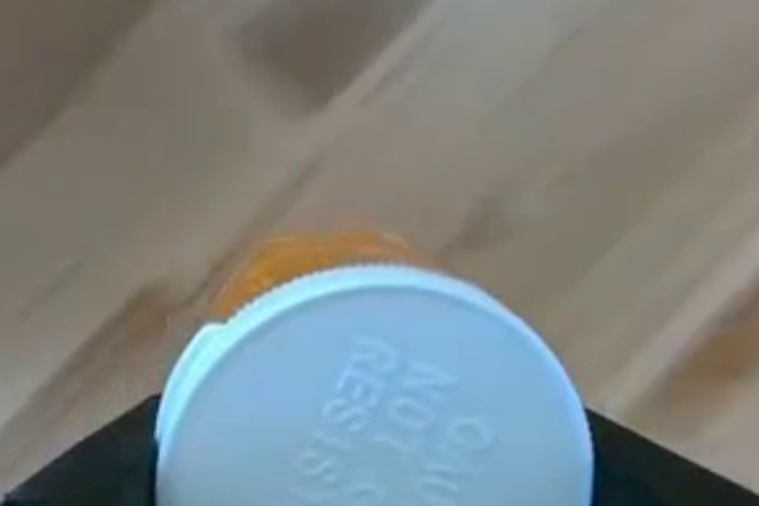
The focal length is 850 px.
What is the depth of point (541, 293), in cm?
17.0
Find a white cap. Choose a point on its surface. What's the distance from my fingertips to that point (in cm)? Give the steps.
Where the fingertips would meet: at (376, 440), depth ≈ 11.0 cm
White cap: at (376, 449), depth ≈ 8.4 cm
Forward = object depth - fingertip depth = 8.4 - 11.0 = -2.6 cm
Right of the fingertips ≈ -0.2 cm
Down from the fingertips ≈ -0.3 cm
Straight-line distance = sqrt(forward^2 + right^2 + down^2) = sqrt((-2.6)^2 + (-0.2)^2 + (-0.3)^2) = 2.6 cm
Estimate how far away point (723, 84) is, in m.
0.17
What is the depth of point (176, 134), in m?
0.15
